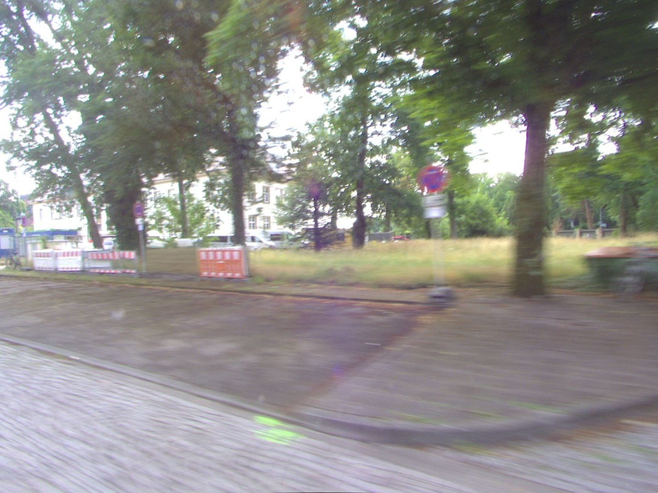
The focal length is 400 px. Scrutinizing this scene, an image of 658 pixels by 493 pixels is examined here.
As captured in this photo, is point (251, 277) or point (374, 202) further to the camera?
point (374, 202)

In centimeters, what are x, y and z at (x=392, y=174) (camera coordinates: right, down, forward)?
(545, -593, 3504)

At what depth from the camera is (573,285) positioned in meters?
9.42

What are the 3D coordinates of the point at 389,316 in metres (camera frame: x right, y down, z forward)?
(1.15, 1.29, 7.75)

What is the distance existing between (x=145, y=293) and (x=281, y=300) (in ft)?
16.0

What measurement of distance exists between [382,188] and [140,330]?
3018 cm

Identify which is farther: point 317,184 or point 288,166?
point 317,184

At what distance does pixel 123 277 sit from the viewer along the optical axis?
16.1 metres

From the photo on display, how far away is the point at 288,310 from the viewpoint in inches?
340

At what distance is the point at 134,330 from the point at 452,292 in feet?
21.0

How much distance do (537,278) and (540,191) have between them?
168 centimetres

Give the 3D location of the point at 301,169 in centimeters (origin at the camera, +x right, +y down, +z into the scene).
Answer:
(-96, -258, 1404)

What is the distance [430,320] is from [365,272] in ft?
16.4

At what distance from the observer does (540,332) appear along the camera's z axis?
585 centimetres

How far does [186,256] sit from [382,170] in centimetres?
2375

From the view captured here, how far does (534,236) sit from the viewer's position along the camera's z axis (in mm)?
8190

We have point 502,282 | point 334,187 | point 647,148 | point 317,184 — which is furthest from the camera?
point 334,187

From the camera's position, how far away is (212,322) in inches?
298

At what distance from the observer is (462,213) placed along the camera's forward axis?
43.2m

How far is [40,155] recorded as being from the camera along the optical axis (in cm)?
1857

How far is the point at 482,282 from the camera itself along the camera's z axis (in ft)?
34.5

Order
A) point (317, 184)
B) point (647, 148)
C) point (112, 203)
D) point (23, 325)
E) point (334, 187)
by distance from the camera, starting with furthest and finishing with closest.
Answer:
point (334, 187)
point (317, 184)
point (112, 203)
point (647, 148)
point (23, 325)

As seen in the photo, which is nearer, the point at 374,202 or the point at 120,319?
the point at 120,319
